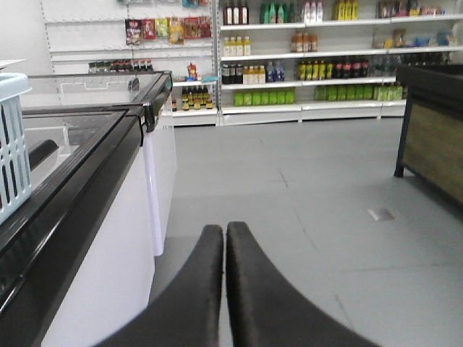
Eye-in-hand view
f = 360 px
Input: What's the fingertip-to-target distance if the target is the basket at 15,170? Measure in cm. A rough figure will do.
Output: About 38 cm
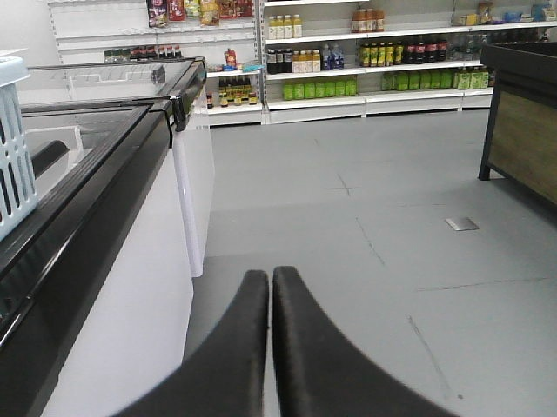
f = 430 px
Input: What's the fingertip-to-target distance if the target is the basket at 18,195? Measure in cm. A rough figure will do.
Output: About 38 cm
